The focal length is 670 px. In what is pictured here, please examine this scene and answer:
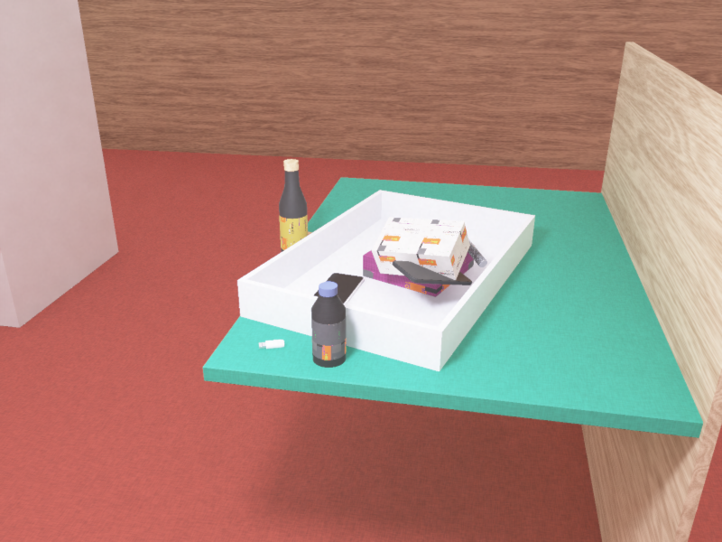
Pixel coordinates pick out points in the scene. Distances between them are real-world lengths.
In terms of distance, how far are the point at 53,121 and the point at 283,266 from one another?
5.469 feet

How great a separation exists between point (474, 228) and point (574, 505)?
2.416 ft

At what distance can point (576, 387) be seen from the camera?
104.9 cm

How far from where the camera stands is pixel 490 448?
1852mm

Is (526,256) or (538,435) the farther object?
(538,435)

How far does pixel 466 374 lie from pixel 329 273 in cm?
44.6

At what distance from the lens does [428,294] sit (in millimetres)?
1330

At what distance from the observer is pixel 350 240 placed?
1.59 meters

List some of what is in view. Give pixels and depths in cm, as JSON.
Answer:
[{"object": "box", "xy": [422, 245], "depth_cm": 125.4}, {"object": "bottle", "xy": [292, 208], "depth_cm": 139.2}, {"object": "phone", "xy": [428, 275], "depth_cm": 122.9}]

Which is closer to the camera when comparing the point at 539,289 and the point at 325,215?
the point at 539,289

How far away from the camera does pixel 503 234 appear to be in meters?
1.58

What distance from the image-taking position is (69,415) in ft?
6.49

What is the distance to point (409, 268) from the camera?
48.24 inches

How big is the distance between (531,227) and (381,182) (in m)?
0.61

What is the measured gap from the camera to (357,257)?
4.907 feet

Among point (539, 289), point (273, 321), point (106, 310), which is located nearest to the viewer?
point (273, 321)

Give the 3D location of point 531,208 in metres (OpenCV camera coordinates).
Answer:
(0.463, -0.171, 1.810)

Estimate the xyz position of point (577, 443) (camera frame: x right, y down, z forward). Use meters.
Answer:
(0.609, 0.484, 1.874)
